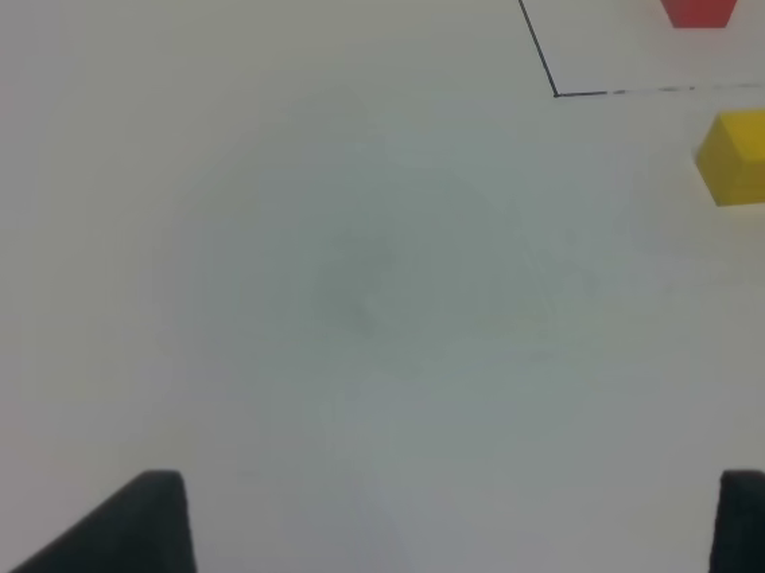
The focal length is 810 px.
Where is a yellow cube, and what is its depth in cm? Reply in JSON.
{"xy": [752, 152], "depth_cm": 46.1}
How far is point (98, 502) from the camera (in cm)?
34.7
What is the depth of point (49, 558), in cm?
9.3
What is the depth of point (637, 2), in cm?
60.9
